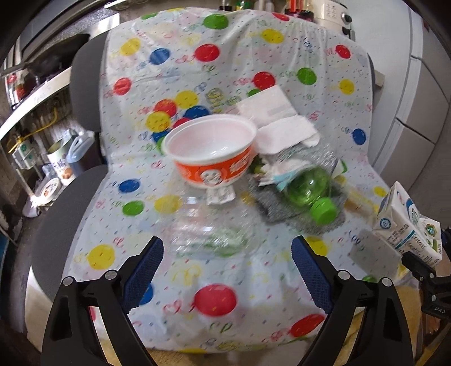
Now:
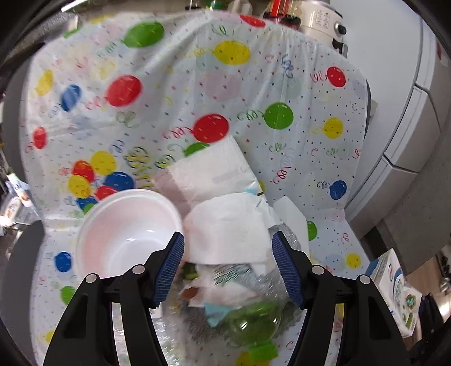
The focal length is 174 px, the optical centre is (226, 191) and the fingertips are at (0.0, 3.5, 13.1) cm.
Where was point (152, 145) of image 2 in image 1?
[225, 88]
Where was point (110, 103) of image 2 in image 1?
[197, 59]
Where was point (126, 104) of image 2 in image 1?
[210, 60]
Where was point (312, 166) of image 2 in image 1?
[335, 113]
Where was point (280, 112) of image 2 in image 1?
[307, 73]
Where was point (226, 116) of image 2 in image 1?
[273, 74]
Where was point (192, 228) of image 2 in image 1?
[259, 136]
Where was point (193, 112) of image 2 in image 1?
[252, 69]
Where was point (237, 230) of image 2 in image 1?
[291, 127]
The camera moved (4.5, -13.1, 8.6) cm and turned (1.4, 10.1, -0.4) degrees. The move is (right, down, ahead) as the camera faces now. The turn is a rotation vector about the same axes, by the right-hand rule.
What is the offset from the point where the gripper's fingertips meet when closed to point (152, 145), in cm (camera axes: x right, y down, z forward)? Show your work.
Same point in image 1: (225, 88)
Lens distortion: too large to triangulate
Depth ≈ 20.7 cm
Right of the camera ≈ -9.8 cm
Down from the camera ≈ -6.0 cm
Offset = (right, down, depth) − fingertips = (-9.8, -6.0, 20.7) − (0.0, 3.5, 13.1) = (-9.8, -9.5, 7.6) cm
Between the fingers? no
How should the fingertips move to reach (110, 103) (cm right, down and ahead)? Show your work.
Same point in image 1: (197, 59)
Lens distortion: too large to triangulate
Depth ≈ 15.8 cm
Right of the camera ≈ -14.4 cm
Down from the camera ≈ -10.9 cm
Offset = (right, down, depth) − fingertips = (-14.4, -10.9, 15.8) − (0.0, 3.5, 13.1) = (-14.4, -14.4, 2.7) cm
Between the fingers? no
